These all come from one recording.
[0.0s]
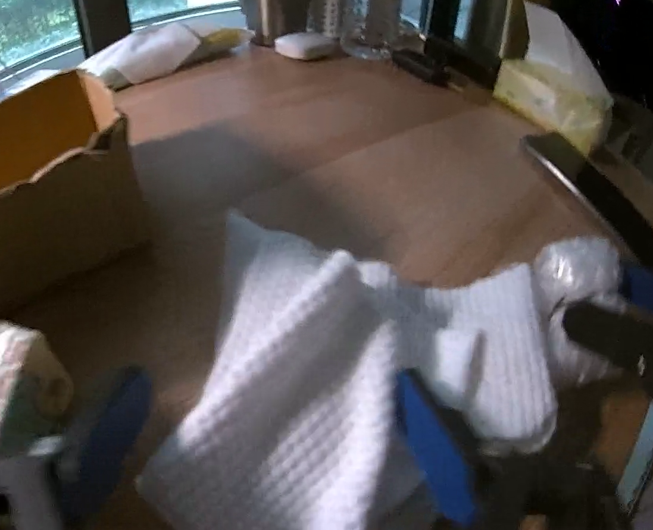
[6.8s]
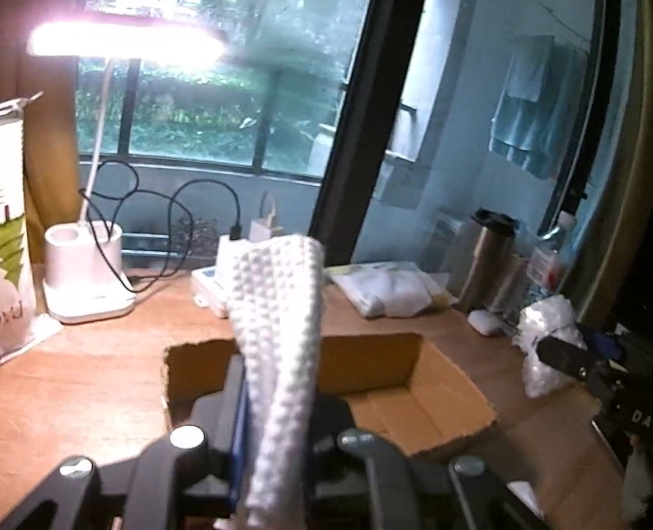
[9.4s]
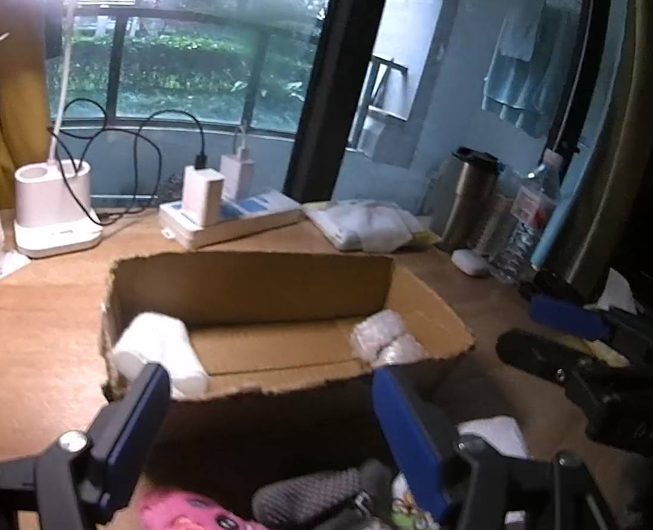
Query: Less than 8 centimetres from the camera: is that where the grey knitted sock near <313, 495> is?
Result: No.
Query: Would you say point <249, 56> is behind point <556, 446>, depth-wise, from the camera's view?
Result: Yes.
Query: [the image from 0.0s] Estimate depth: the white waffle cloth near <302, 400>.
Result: 10.7 centimetres.
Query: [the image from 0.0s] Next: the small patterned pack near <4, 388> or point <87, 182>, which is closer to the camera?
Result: The small patterned pack near <4, 388>.
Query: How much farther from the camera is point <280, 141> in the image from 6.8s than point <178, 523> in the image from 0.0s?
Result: 49.9 centimetres.
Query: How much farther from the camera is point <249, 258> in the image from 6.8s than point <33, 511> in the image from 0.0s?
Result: 8.5 centimetres.
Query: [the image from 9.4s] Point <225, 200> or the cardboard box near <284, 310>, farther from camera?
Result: Point <225, 200>.
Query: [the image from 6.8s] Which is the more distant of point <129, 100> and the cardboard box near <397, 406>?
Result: Point <129, 100>.
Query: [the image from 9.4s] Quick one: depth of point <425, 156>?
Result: 239.7 centimetres.
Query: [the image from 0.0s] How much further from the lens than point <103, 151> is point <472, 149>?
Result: 14.5 centimetres.
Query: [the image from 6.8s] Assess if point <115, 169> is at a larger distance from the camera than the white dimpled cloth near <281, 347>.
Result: Yes.
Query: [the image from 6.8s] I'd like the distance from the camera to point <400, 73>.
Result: 54.6 centimetres.
